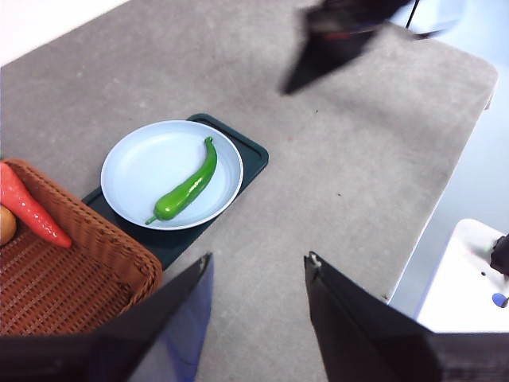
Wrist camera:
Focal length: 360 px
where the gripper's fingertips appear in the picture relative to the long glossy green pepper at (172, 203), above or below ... below
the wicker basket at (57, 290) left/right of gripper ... left
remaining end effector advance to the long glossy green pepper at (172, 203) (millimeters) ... 346
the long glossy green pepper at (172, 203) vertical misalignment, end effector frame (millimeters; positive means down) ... +118
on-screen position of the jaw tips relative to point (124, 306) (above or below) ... above
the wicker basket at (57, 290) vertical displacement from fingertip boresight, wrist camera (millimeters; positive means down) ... +189
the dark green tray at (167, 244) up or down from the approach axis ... down
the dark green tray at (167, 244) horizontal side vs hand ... left
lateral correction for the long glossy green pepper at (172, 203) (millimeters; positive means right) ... -122
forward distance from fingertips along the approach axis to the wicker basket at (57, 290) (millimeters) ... 247
